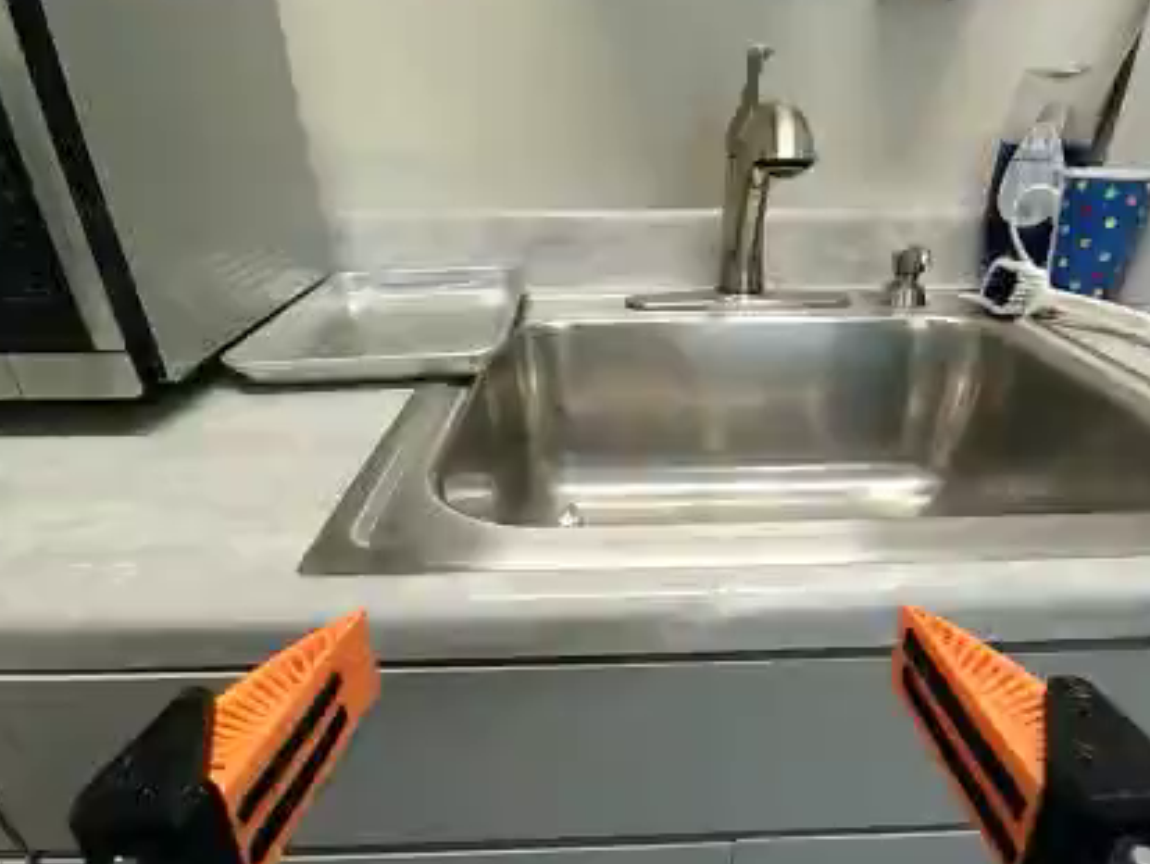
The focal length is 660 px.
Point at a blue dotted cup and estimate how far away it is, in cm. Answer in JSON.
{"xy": [1106, 212], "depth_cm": 66.7}
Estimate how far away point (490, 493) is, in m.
0.54
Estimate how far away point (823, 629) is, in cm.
34.0
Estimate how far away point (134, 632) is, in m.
0.33
